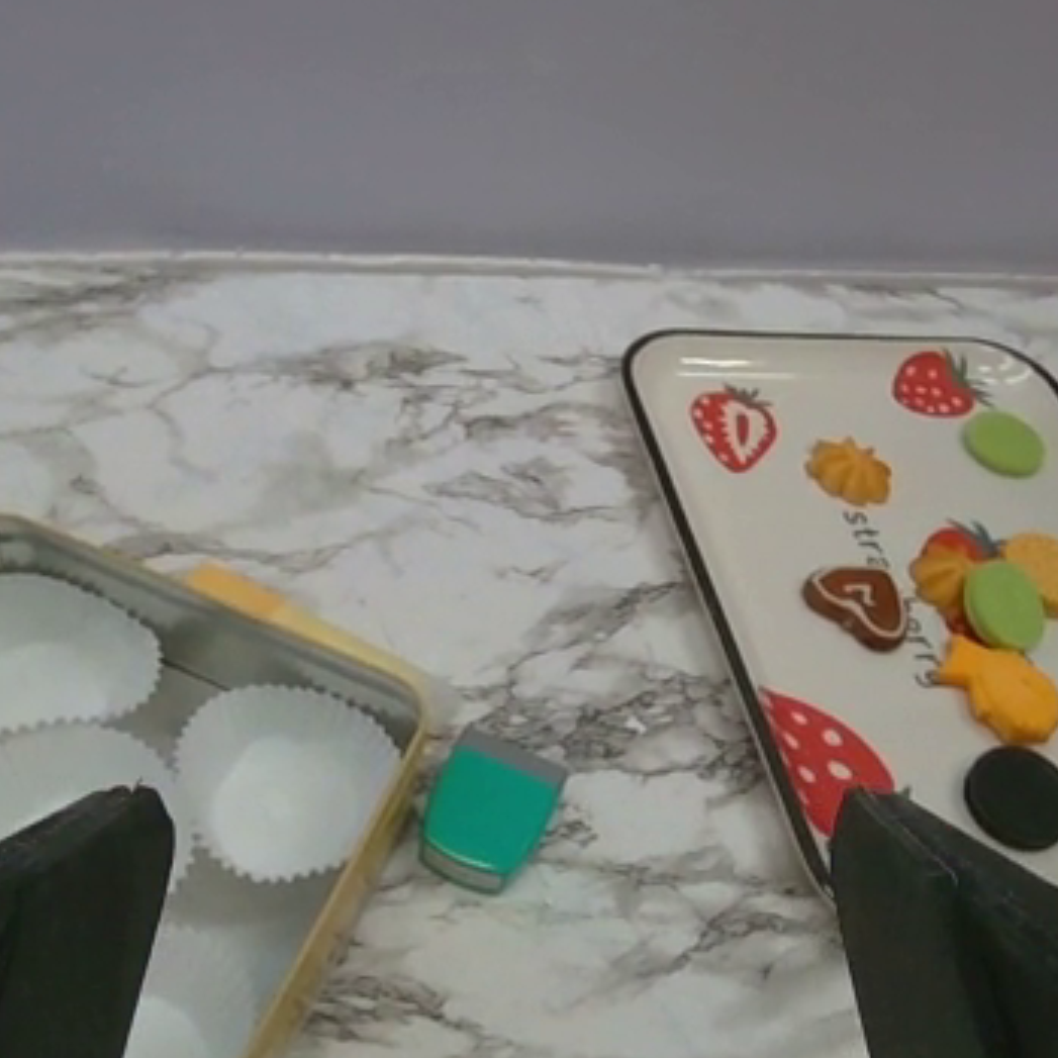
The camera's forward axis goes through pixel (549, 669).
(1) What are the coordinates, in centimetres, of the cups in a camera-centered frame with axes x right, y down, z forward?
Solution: -19.2, -0.5, 43.3
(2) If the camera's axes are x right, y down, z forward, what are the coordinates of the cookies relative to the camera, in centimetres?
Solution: 20.6, -2.6, 54.8
